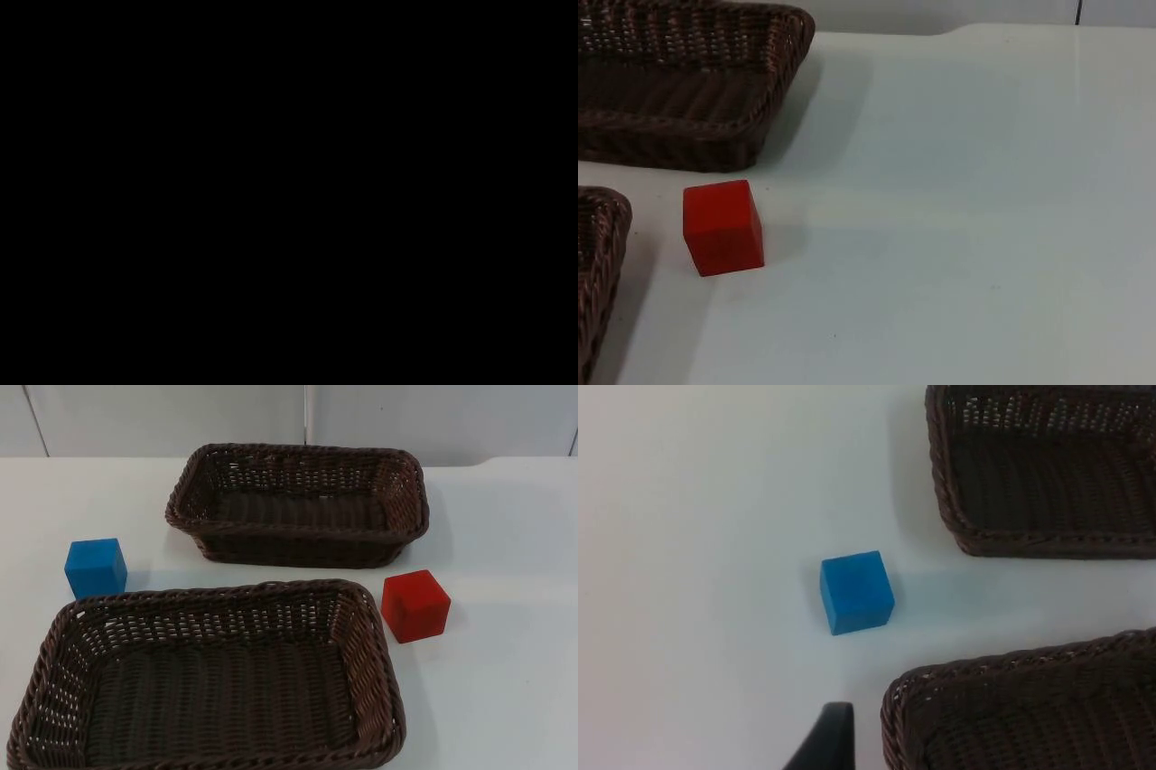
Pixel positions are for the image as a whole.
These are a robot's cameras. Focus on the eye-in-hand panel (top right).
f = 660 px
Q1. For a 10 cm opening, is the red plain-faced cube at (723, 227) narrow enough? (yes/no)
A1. yes

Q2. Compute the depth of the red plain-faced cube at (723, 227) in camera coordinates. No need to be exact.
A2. 47 cm or so.

